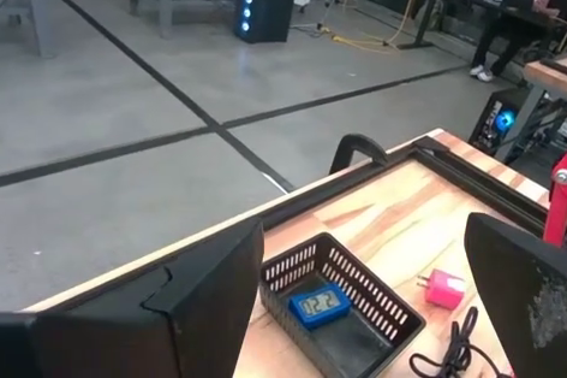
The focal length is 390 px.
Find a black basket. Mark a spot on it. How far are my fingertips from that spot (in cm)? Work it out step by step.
Where the fingertips would meet: pixel (370, 233), depth ~ 11.0 cm
Black basket: pixel (362, 344), depth ~ 41.2 cm
Forward = object depth - fingertip depth = 41.2 - 11.0 = 30.2 cm
Right of the fingertips ~ 2.0 cm
Down from the fingertips ~ 17.2 cm
Distance = sqrt(forward**2 + right**2 + down**2) = sqrt(30.2**2 + 2.0**2 + 17.2**2) = 34.8 cm
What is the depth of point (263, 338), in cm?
40.1
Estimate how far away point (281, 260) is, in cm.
42.7
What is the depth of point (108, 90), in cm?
247.5
